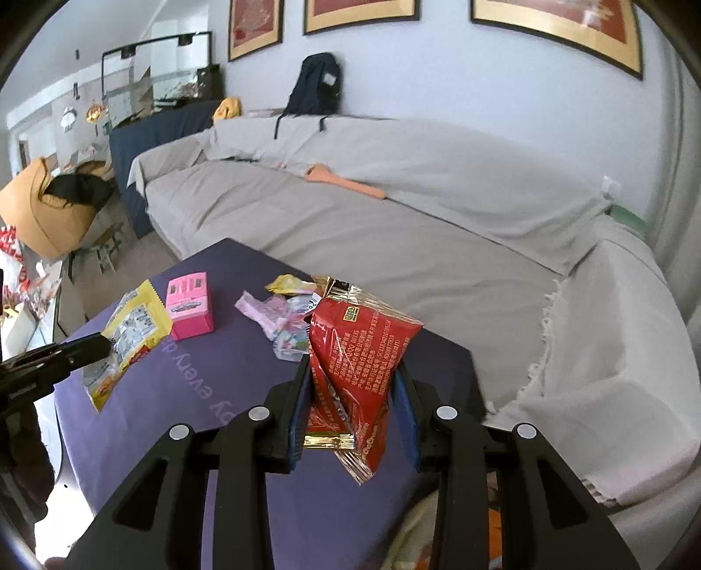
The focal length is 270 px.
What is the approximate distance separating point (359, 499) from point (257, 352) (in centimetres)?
23.7

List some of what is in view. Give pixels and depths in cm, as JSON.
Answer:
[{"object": "tissue pack", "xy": [291, 333], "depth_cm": 37.6}, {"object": "small yellow wrapper", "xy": [288, 283], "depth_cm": 46.2}, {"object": "red snack packet", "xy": [355, 359], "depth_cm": 10.4}]

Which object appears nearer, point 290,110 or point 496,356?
point 496,356

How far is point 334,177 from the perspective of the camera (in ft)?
3.389

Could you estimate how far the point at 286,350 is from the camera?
35.7cm

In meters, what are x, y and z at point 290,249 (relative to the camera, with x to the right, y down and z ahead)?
(-0.147, -0.111, 0.645)

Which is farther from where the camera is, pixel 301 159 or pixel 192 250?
pixel 301 159

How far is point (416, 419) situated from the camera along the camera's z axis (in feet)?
0.247

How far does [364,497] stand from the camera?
0.221 metres

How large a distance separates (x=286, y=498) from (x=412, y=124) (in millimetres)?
1035

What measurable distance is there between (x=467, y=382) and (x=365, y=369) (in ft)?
1.029

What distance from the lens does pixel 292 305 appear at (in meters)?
0.415

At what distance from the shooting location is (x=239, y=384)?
0.318 m

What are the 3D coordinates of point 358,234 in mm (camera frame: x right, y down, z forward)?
(20, -157, 695)

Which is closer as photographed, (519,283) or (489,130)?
(519,283)

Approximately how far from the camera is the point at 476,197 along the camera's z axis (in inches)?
29.56

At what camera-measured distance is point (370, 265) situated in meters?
0.595

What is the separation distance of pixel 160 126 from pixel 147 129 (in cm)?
10.9
